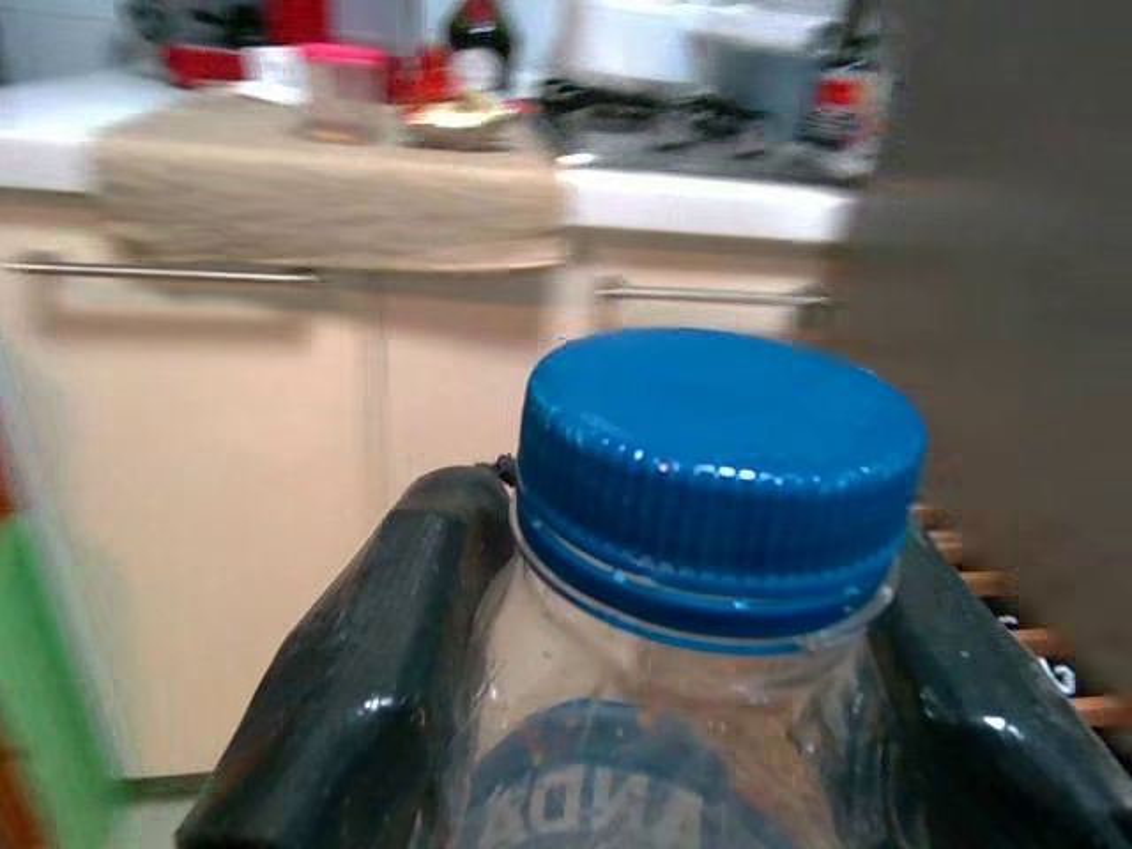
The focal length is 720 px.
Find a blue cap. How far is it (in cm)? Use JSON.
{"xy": [724, 450], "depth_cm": 5.7}
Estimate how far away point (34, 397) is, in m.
0.581
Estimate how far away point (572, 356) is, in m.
0.073
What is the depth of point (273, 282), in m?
0.551
